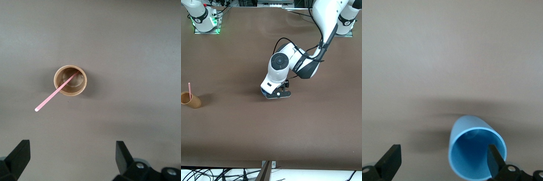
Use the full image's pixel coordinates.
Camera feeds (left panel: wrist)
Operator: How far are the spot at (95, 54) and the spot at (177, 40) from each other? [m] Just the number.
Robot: 0.271
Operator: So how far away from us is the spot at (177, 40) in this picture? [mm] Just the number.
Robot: 488
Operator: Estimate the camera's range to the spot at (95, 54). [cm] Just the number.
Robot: 48.3
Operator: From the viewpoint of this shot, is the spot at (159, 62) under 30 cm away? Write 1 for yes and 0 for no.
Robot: 0
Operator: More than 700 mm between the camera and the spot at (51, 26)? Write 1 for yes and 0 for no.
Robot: 0
